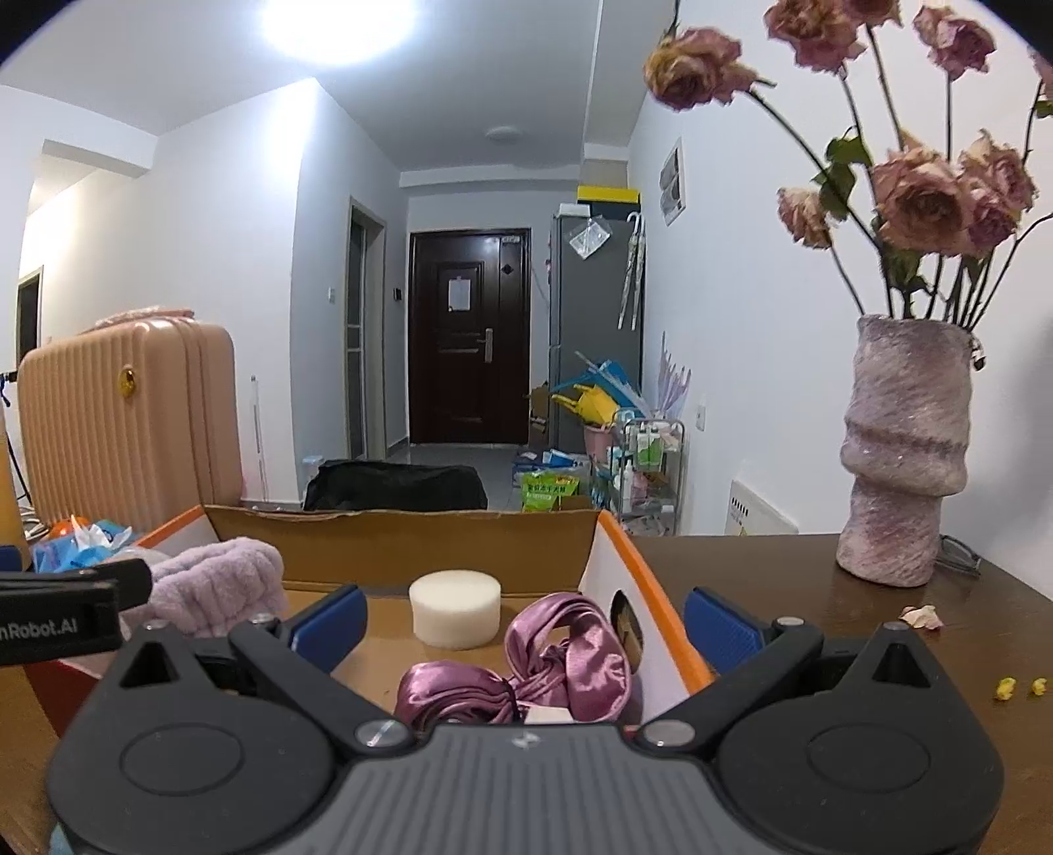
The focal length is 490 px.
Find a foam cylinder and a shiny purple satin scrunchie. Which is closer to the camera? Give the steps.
Foam cylinder: pixel (453, 608), depth ~ 29.0 cm
Shiny purple satin scrunchie: pixel (526, 663), depth ~ 20.9 cm
Depths: 20.9 < 29.0
Closer: shiny purple satin scrunchie
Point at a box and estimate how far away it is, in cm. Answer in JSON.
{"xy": [658, 592], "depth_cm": 22.7}
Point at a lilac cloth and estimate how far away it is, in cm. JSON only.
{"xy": [212, 585], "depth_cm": 19.5}
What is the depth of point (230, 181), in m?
2.147
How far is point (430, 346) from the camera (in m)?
4.502
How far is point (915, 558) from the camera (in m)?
0.333
